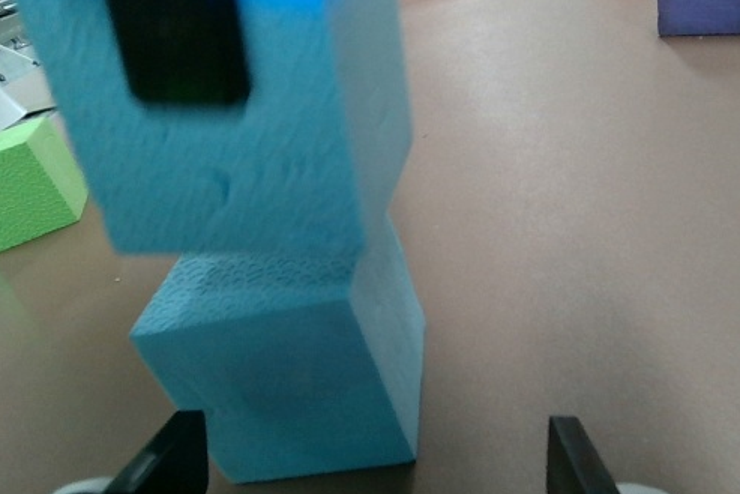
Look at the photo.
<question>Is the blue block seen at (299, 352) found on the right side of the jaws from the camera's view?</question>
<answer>no</answer>
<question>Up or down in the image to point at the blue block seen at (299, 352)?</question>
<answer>up</answer>
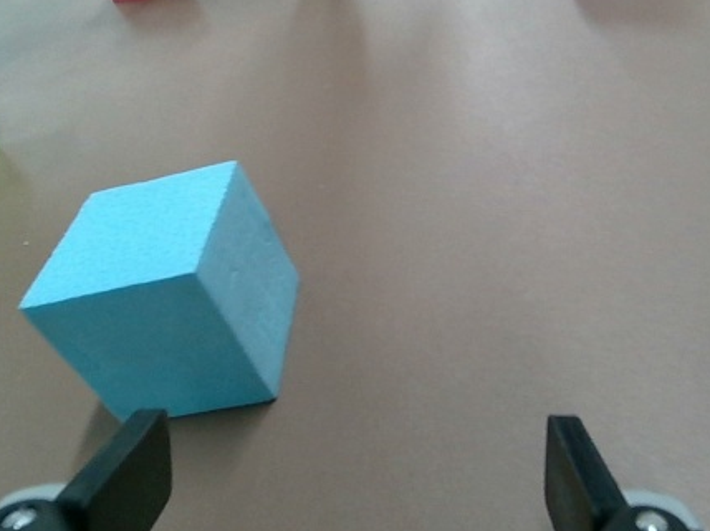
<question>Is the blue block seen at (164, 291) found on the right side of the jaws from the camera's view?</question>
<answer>no</answer>
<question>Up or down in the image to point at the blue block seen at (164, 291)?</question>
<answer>up</answer>
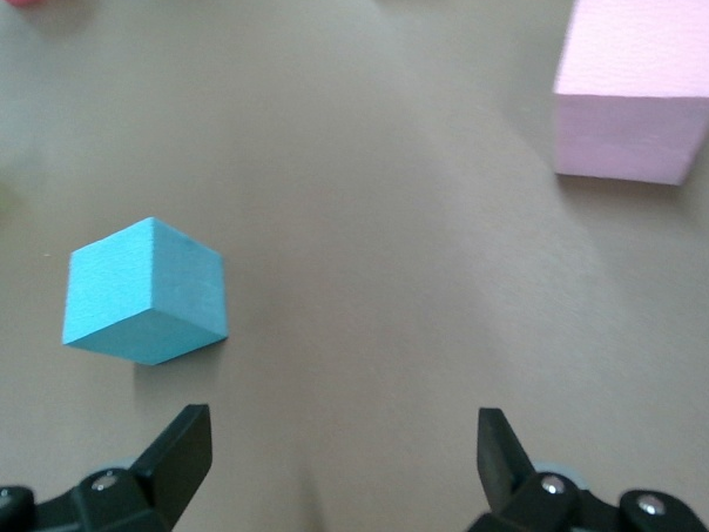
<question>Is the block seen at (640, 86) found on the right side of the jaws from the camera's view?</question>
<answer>yes</answer>
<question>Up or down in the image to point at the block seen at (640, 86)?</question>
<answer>up</answer>
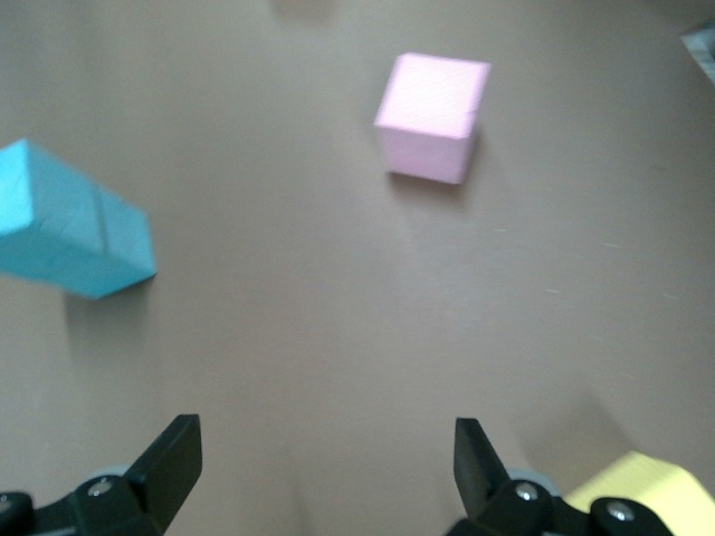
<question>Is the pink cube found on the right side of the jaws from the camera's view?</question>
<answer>yes</answer>
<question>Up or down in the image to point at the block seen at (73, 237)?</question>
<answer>up</answer>
